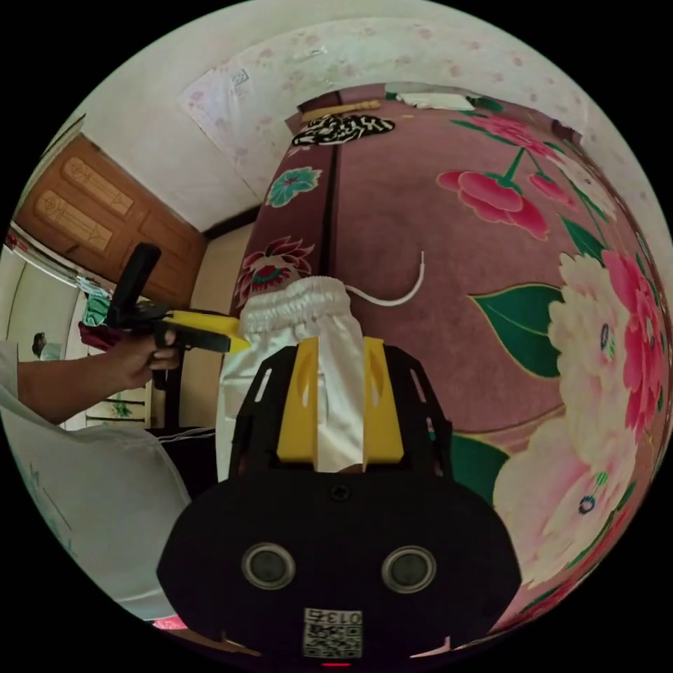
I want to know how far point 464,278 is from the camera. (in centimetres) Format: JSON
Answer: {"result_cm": 30.2}
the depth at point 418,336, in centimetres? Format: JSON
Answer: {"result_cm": 30.2}
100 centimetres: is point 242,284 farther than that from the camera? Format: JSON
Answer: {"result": false}
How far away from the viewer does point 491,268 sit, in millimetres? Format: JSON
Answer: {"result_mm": 291}
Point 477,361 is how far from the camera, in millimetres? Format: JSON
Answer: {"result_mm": 267}
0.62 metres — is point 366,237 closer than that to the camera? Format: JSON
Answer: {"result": true}
